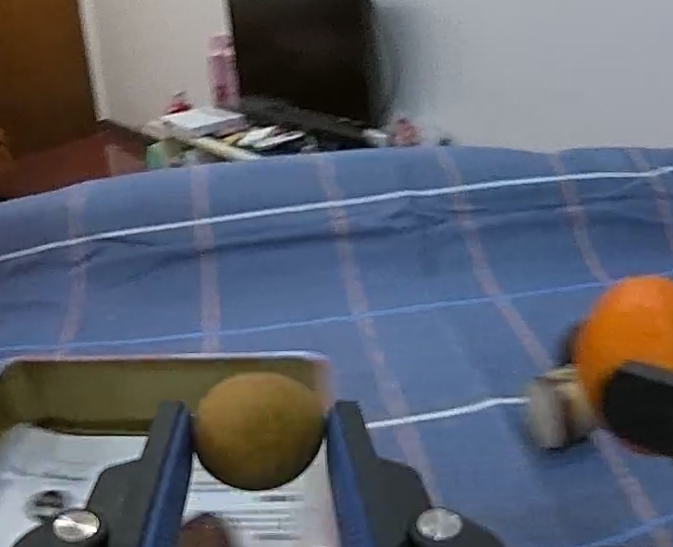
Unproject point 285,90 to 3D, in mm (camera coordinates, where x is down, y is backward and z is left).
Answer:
(-643, -1901, 169)

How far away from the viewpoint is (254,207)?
37.7cm

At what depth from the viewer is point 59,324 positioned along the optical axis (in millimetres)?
328

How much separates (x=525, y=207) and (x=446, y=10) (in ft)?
4.112

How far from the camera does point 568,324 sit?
1.053 ft

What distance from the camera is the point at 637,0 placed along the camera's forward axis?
3.250 feet

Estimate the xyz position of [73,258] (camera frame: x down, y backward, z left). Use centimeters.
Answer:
(-1.1, -36.0, 18.1)

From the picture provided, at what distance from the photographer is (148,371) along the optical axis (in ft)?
0.746

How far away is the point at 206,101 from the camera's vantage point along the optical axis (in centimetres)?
273.9

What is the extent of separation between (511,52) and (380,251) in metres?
1.175

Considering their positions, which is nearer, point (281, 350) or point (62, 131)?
point (281, 350)

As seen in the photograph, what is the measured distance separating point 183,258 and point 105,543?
0.304 metres

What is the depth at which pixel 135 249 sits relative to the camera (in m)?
0.362

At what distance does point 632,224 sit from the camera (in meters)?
0.394

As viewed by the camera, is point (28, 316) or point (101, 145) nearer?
point (28, 316)

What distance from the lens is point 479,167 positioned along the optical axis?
40.1cm

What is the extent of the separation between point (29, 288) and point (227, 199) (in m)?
0.155

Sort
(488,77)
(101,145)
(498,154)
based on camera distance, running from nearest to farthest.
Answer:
(498,154), (488,77), (101,145)

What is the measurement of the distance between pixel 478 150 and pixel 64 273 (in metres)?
0.316

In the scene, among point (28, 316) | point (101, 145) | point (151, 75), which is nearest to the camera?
point (28, 316)

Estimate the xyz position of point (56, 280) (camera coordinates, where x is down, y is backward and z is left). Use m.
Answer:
(0.005, -0.354, 0.191)

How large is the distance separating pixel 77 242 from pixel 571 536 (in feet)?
1.135

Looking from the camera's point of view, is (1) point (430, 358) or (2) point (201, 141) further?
(2) point (201, 141)
